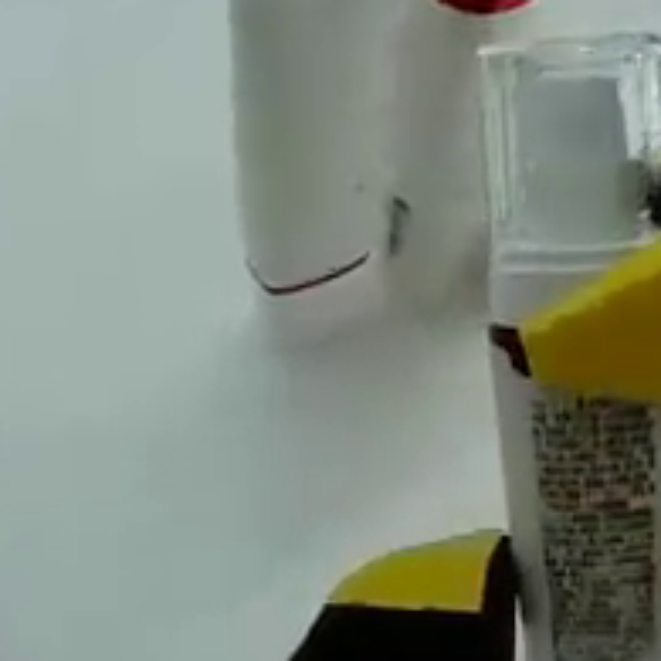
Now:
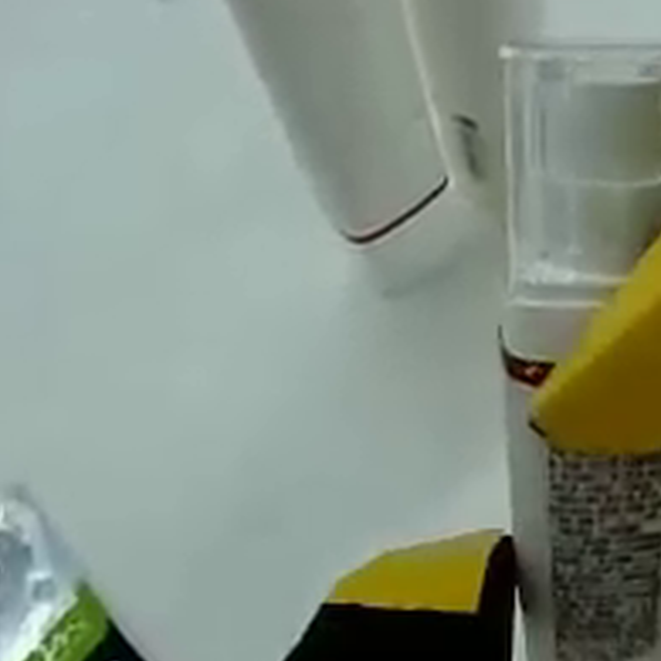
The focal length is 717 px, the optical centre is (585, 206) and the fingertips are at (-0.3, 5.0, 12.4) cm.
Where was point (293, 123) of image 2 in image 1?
[248, 156]
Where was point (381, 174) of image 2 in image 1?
[311, 233]
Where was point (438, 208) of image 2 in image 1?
[352, 279]
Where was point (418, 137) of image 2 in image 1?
[355, 207]
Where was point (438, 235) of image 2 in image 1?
[341, 305]
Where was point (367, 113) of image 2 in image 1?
[320, 170]
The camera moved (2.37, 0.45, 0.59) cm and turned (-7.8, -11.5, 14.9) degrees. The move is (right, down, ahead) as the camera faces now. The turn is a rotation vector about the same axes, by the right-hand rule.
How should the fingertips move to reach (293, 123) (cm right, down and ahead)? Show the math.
Match in image 1: (248, 156)
Lens distortion: noticeable, but triangulation still works here
Corrected for the turn = (248, 156) rotated by (7.8, 11.5, -14.9) degrees = (393, 130)
Shift in x = 393 − 293 = 100 px
Pixels from centre = 393 − 585 = -192 px
Depth = (focal length × move right − pixels from centre × move ahead) / shift = (717 × 2.37 − (-192) × 0.59) / 100 = (1699.29 − (-113.28)) / 100 = 1812.57 / 100 = 18.1 cm
Right of the camera ≈ -7.9 cm
Down from the camera ≈ -2.2 cm
Offset = (right, down, depth) − fingertips = (-7.9, -2.2, 18.1) − (-0.3, 5.0, 12.4) = (-7.6, -7.2, 5.7) cm
Between the fingers? no
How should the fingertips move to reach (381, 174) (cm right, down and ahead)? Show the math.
Match in image 1: (311, 233)
Lens distortion: noticeable, but triangulation still works here
Corrected for the turn = (311, 233) rotated by (7.8, 11.5, -14.9) degrees = (468, 185)
Shift in x = 468 − 381 = 87 px
Pixels from centre = 468 − 585 = -117 px
Depth = (focal length × move right − pixels from centre × move ahead) / shift = (717 × 2.37 − (-117) × 0.59) / 87 = (1699.29 − (-69.03)) / 87 = 1768.32 / 87 = 20.3 cm
Right of the camera ≈ -6.0 cm
Down from the camera ≈ -0.9 cm
Offset = (right, down, depth) − fingertips = (-6.0, -0.9, 20.3) − (-0.3, 5.0, 12.4) = (-5.7, -5.9, 7.9) cm
Between the fingers? no
